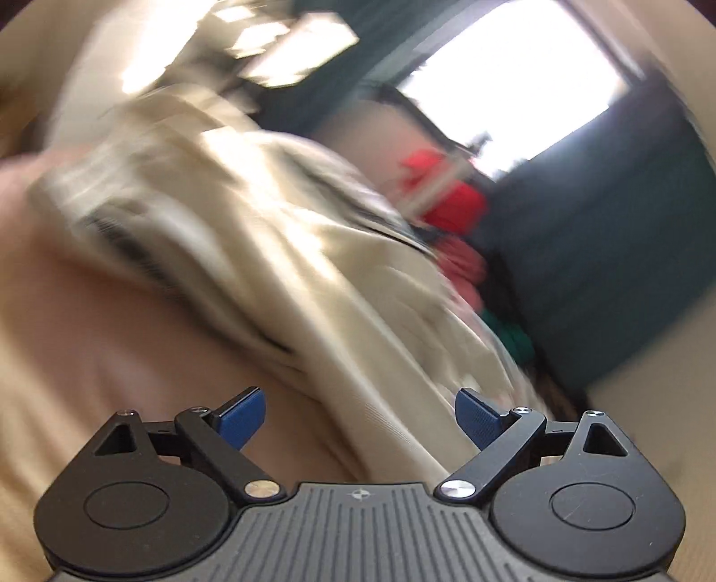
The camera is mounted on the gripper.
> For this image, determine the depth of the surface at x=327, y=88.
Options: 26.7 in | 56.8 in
56.8 in
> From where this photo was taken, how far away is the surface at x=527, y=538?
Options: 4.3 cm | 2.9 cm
4.3 cm
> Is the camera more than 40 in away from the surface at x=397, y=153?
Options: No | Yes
Yes
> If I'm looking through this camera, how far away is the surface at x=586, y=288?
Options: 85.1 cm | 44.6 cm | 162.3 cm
162.3 cm
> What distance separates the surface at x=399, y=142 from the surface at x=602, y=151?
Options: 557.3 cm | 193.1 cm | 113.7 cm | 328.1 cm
113.7 cm
